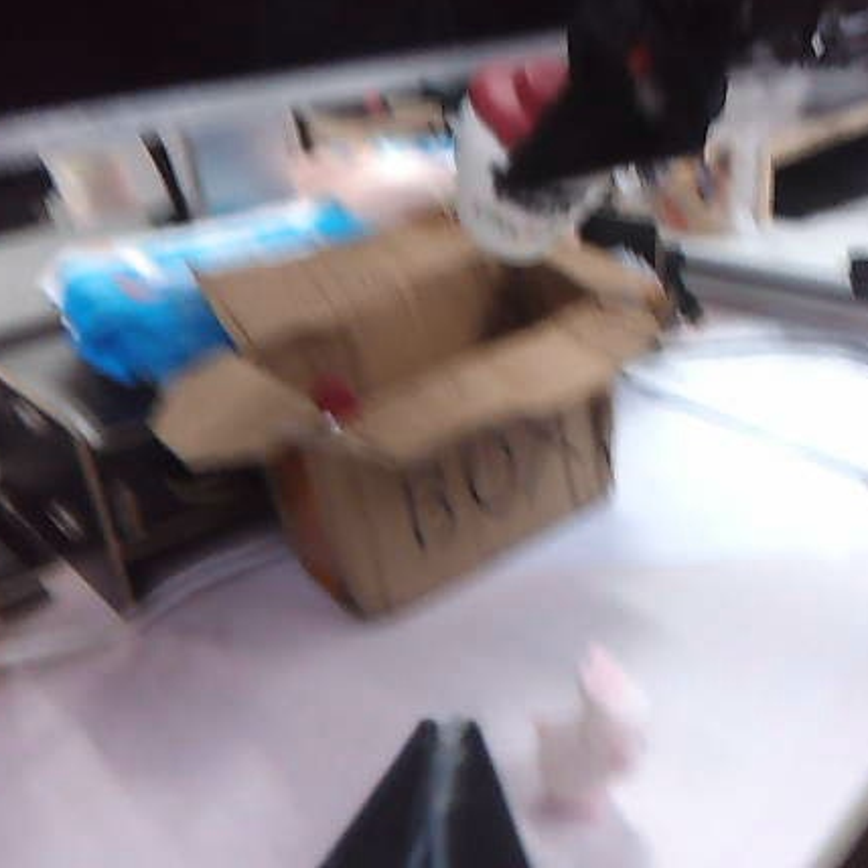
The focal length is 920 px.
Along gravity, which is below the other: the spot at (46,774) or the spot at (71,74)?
the spot at (46,774)

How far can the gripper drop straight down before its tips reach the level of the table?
25.2 cm

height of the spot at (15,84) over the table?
27.8 cm

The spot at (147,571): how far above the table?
2.2 cm

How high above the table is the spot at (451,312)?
11.9 cm

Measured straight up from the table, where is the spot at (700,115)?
27.7 cm

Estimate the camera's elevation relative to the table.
32.6 cm

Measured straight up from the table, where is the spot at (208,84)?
26.5 cm

